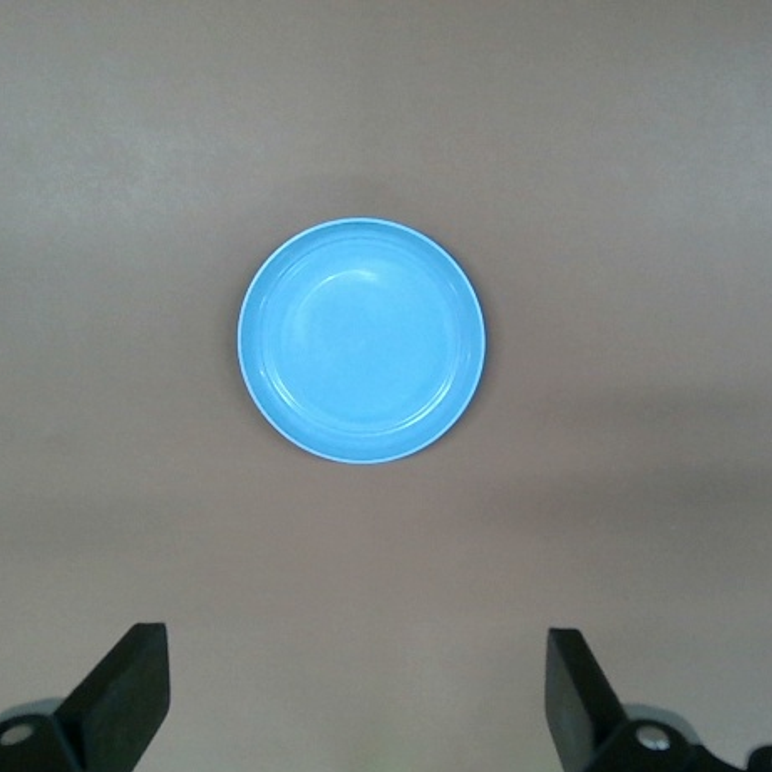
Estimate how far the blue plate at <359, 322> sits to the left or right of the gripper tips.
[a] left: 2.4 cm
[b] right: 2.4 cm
a

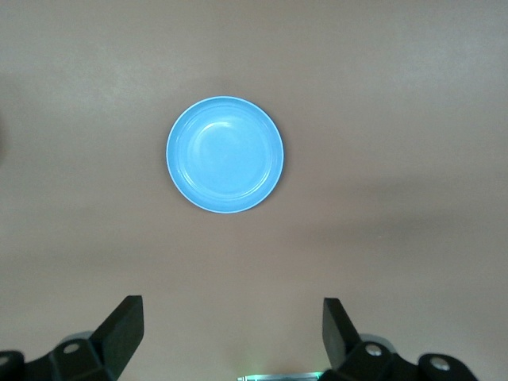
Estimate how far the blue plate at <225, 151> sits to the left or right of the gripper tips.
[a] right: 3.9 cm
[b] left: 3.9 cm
b

